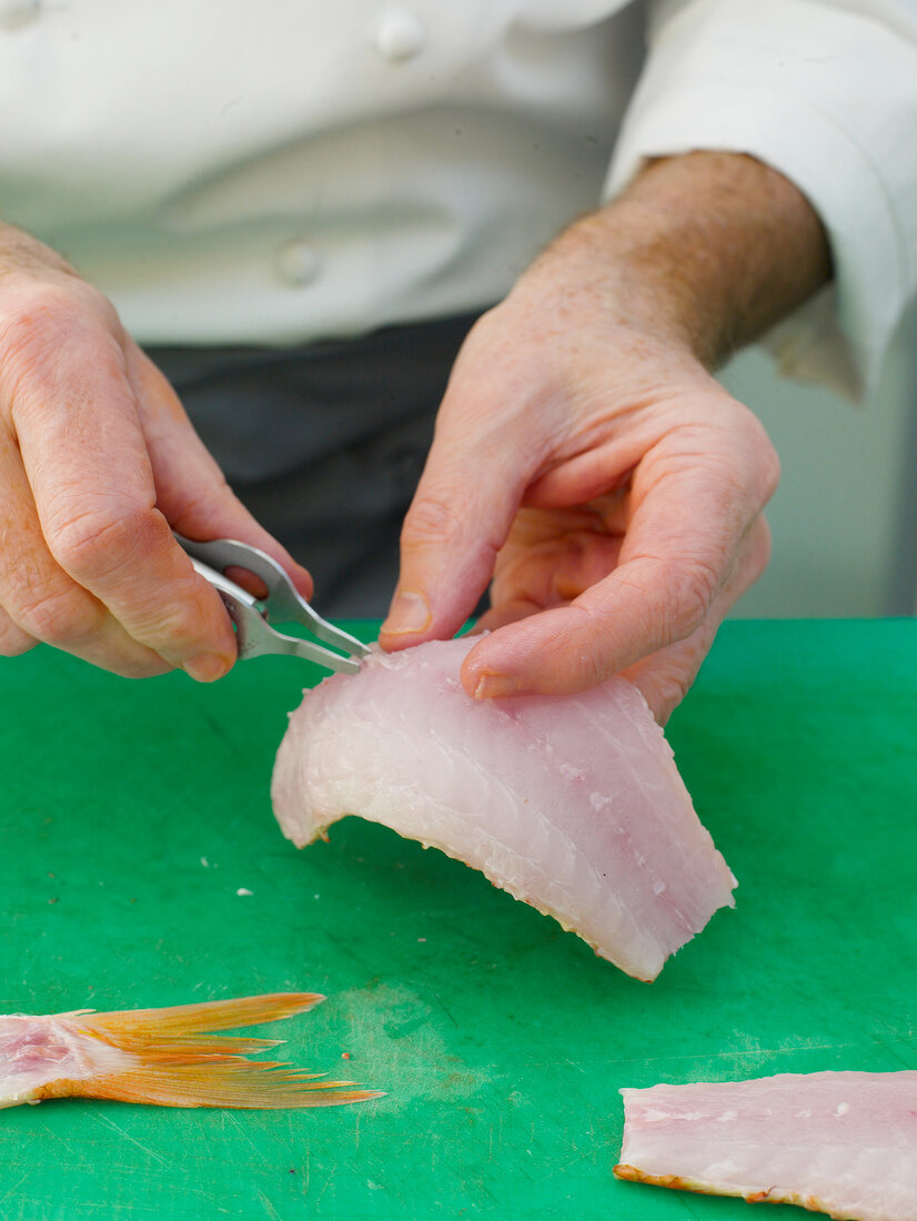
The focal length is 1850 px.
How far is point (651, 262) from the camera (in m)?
0.594
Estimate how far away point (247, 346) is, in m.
0.671
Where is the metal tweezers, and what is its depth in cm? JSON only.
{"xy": [270, 607], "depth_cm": 51.4}
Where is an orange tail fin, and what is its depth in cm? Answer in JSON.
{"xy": [200, 1059], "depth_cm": 45.0}
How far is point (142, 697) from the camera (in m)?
0.604
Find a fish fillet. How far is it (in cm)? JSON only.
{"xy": [513, 795], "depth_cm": 46.6}
